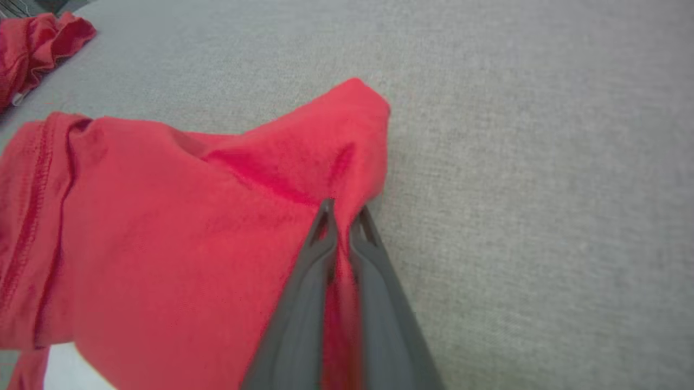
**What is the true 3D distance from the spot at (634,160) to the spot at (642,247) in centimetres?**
4.3 cm

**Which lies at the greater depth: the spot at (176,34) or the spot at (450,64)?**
the spot at (176,34)

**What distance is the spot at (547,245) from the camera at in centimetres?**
11.2 cm

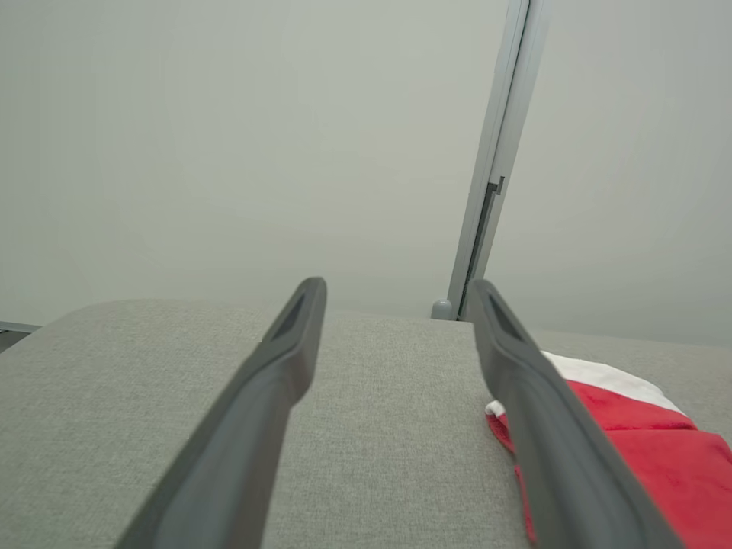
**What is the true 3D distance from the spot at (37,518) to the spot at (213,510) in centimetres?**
25.1 cm

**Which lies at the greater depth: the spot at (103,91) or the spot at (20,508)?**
the spot at (103,91)

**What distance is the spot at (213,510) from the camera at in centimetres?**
5.6 cm

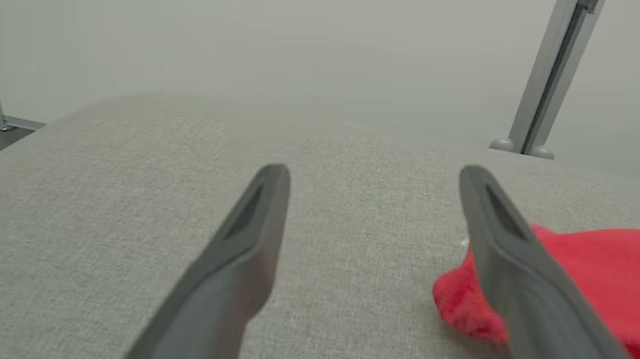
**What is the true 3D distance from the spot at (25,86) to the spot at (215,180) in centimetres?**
81.2 cm

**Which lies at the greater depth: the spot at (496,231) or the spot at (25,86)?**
the spot at (25,86)

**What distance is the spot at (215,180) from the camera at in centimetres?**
34.8 cm

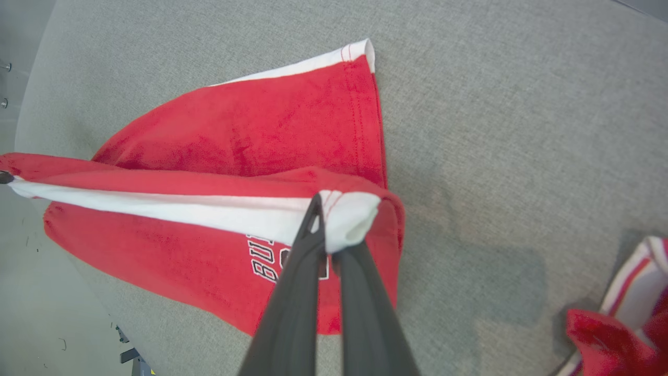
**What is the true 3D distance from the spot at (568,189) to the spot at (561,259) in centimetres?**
4.1 cm

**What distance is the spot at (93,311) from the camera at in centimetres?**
27.2 cm

